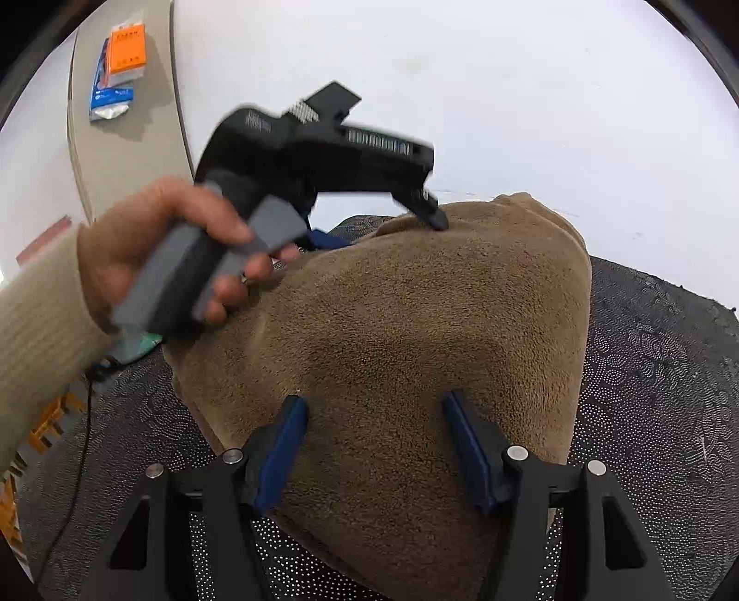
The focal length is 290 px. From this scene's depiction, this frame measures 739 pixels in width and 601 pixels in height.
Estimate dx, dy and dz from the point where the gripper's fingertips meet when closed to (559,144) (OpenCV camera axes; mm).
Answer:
(368, -382, 271)

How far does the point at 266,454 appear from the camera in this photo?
7.0cm

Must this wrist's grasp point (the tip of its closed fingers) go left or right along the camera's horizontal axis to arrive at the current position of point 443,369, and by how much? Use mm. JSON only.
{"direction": "right", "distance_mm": 26}

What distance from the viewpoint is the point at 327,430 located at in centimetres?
10.2

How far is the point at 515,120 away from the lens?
0.402 metres

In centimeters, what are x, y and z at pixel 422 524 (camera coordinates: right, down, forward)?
(1.6, 7.0, 7.7)

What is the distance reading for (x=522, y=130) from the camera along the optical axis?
0.411 meters

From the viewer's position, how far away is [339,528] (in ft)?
0.265

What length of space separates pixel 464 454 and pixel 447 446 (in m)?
0.011

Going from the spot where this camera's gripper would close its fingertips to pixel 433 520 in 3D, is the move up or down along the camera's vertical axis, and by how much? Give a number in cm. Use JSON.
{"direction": "down", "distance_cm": 3.2}

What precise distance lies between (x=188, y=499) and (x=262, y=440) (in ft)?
0.102

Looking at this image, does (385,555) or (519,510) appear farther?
(385,555)

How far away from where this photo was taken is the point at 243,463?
6.5cm

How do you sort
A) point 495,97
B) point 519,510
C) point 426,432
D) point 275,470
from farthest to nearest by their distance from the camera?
1. point 495,97
2. point 426,432
3. point 275,470
4. point 519,510

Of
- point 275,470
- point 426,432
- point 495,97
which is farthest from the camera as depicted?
point 495,97

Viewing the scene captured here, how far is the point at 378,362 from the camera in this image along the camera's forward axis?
4.41 inches

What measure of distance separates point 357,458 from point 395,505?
22mm

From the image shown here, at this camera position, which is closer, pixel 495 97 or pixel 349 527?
pixel 349 527

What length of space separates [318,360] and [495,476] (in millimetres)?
81

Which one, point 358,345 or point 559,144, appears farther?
point 559,144

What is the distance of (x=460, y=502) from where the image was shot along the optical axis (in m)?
0.078

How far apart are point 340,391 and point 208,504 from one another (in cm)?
6.8

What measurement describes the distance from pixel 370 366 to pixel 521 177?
1.826 ft

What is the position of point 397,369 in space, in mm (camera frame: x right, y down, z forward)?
(9, 20, 110)

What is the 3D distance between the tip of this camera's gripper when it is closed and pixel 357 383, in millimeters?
24

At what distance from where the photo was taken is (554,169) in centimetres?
43.5

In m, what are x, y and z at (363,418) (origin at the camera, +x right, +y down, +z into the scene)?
(-0.004, 0.038, 0.102)
